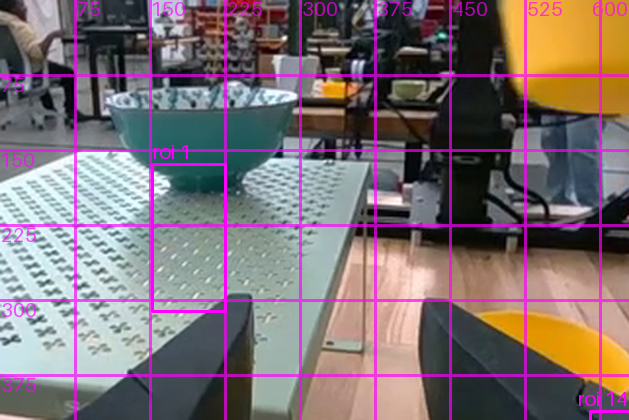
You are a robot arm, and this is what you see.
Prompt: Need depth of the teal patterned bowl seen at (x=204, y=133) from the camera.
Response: 14.6 inches.

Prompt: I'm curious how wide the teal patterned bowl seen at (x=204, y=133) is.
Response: 4.0 inches.

